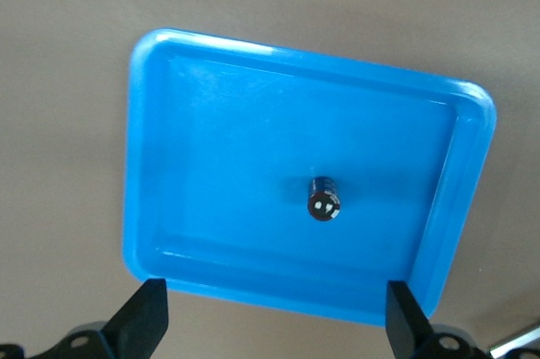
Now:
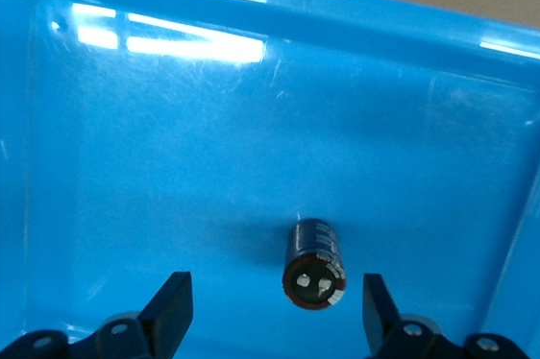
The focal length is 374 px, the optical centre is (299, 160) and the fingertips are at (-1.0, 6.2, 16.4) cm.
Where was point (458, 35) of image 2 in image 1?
[401, 78]
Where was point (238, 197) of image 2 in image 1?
[279, 163]
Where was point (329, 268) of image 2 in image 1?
[331, 198]
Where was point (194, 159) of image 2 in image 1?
[255, 142]
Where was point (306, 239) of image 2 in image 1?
[318, 185]
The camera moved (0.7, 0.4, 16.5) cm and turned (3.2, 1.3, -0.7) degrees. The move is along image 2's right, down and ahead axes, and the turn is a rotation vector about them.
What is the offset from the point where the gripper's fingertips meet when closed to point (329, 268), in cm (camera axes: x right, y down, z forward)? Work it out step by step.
In image 1: (331, 198)
Lens distortion: small
Without the rotation = (331, 198) rotated by (-3.2, -1.3, 0.7) degrees = (322, 220)
Disparity in y = 220 − 268 = -48 px
Pixels from centre = 220 − 160 = 60 px
Depth = (focal length × move down − pixels from centre × move ahead) / disparity = (374 × 0.4 − 60 × 16.5) / (-48) = (149.6 − 990) / (-48) = -840.4 / (-48) = 17.5 cm
Right of the camera = (x − centre x) × depth / focal length = (329 − 299) × 17.5 / 374 = 1.4 cm
Down from the camera = (y − centre y) × depth / focal length = (268 − 160) × 17.5 / 374 = 5.1 cm
Offset = (right, down, depth) − fingertips = (1.4, 5.1, 17.5) − (-1.0, 6.2, 16.4) = (2.4, -1.1, 1.1) cm
If I closed now, would that point be between the fingertips? maybe
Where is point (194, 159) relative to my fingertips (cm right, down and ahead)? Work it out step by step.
In image 1: (255, 142)
Lens distortion: small
Without the rotation = (255, 142) rotated by (-3.2, -1.3, 0.7) degrees = (247, 162)
Disparity in x = 247 − 194 = 53 px
Pixels from centre = 247 − 299 = -52 px
Depth = (focal length × move right − pixels from centre × move ahead) / disparity = (374 × 0.7 − (-52) × 16.5) / 53 = (261.8 − (-858)) / 53 = 1119.8 / 53 = 21.1 cm
Right of the camera = (x − centre x) × depth / focal length = (194 − 299) × 21.1 / 374 = -5.9 cm
Down from the camera = (y − centre y) × depth / focal length = (159 − 160) × 21.1 / 374 = -0.1 cm
Offset = (right, down, depth) − fingertips = (-5.9, -0.1, 21.1) − (-1.0, 6.2, 16.4) = (-4.9, -6.3, 4.7) cm
If I closed now, would that point be between the fingertips? no
